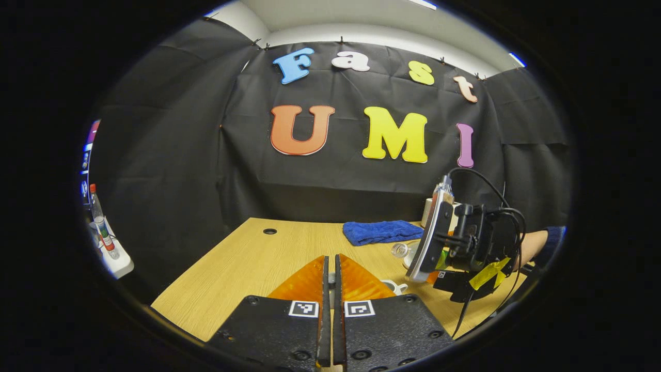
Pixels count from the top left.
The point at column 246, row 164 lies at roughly 70.1cm from the camera.
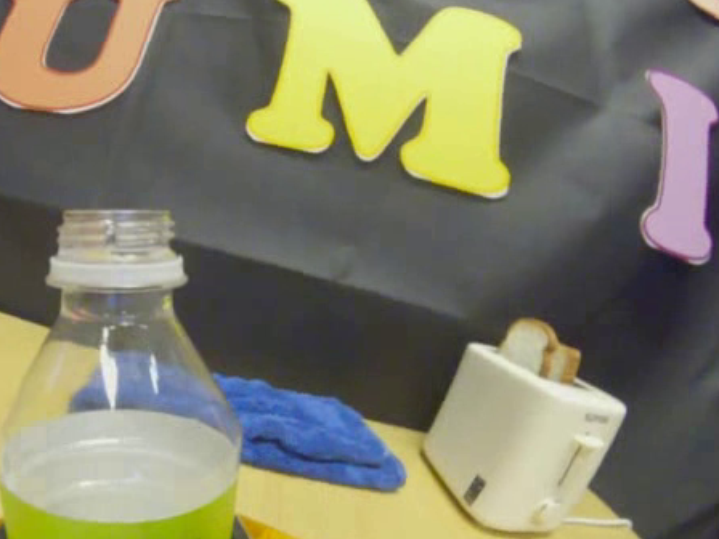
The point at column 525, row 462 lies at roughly 44.9cm from the camera.
